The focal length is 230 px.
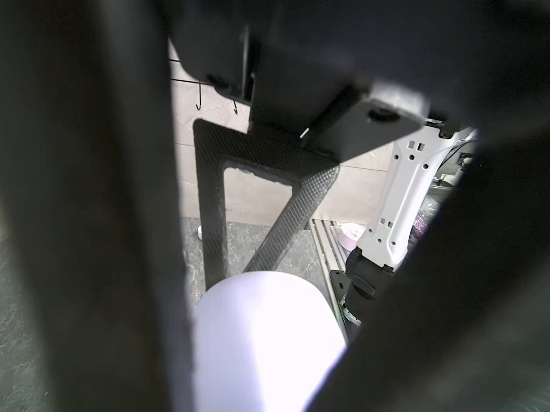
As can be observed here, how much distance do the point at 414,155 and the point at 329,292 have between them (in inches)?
12.39

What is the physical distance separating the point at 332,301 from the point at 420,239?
1.589 feet

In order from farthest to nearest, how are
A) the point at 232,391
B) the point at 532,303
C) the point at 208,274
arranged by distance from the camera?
1. the point at 208,274
2. the point at 232,391
3. the point at 532,303

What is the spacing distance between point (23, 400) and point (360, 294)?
1.600 feet

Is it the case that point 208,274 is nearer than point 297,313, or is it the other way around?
point 297,313

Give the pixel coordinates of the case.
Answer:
(264, 339)

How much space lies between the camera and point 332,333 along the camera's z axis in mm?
74

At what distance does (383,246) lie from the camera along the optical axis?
1.179 ft

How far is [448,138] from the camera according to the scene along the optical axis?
27.6 centimetres

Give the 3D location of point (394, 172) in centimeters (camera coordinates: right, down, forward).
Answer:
(16.4, -4.4, 32.3)

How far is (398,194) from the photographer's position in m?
0.33

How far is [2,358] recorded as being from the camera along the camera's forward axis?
1.015 ft

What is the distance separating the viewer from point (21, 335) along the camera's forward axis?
336 millimetres

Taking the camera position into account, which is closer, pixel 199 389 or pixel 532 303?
pixel 532 303

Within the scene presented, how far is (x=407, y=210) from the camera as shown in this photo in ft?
1.07

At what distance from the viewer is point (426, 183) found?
308mm

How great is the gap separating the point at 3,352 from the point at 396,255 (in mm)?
576

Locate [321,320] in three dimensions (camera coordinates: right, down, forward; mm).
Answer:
(15, 33, 75)
